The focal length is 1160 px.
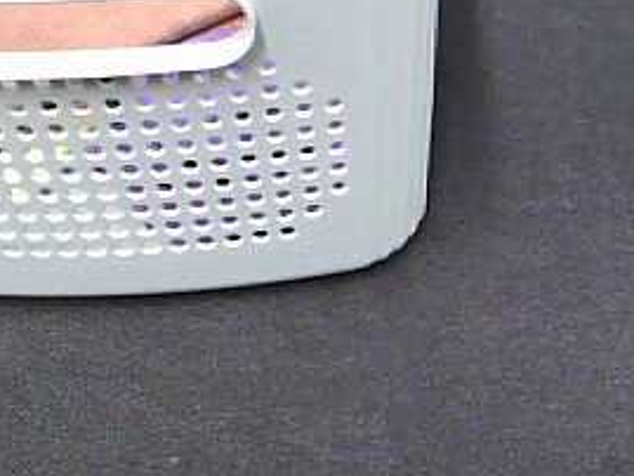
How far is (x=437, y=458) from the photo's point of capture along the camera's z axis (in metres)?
0.389

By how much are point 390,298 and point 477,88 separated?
0.123 m

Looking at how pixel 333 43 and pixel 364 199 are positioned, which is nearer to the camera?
pixel 333 43

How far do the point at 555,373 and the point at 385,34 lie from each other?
0.138 meters

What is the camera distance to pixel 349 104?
0.374m

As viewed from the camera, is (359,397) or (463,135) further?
(463,135)

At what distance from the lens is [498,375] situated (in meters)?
0.409

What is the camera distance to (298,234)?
0.419 m

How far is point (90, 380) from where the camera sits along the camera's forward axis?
423mm

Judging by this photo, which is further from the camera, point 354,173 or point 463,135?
point 463,135

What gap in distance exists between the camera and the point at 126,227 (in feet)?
1.340

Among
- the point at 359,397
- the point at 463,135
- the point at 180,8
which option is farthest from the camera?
the point at 463,135

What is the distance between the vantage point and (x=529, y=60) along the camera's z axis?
0.521 meters

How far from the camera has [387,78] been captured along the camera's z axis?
369 millimetres

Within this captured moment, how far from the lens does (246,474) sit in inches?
15.40

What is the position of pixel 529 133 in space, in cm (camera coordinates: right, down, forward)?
(9.0, -4.4, 49.0)

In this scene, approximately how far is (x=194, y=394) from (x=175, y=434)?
0.017 metres

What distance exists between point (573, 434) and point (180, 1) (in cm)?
19.2

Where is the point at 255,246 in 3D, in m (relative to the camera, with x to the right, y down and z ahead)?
(-0.022, 0.003, 0.420)

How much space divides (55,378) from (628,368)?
8.10 inches

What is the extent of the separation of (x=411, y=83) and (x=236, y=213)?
3.04 inches

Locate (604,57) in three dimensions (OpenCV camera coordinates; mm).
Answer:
(129, -81, 519)

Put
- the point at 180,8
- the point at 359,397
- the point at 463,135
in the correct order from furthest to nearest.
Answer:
the point at 463,135
the point at 359,397
the point at 180,8
